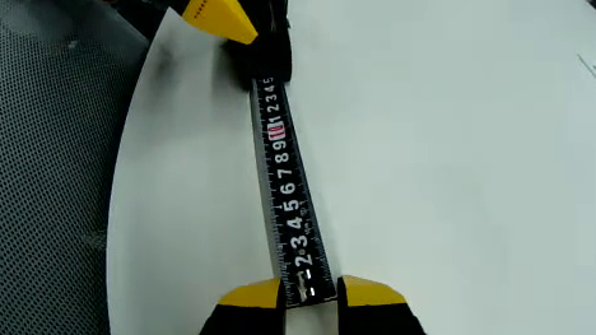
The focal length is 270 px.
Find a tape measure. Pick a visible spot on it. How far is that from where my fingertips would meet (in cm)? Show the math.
Where the fingertips would meet: pixel (322, 275), depth ≈ 12.5 cm
Tape measure: pixel (297, 243), depth ≈ 12.6 cm
Ahead = object depth − fingertip depth = 12.6 − 12.5 = 0.1 cm
Right of the fingertips ≈ -1.2 cm
Down from the fingertips ≈ -1.7 cm
Distance = √(ahead² + right² + down²) = √(0.1² + (-1.2)² + (-1.7)²) = 2.1 cm
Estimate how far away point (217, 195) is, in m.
0.159
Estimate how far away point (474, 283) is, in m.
0.120
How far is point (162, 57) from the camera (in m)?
0.249
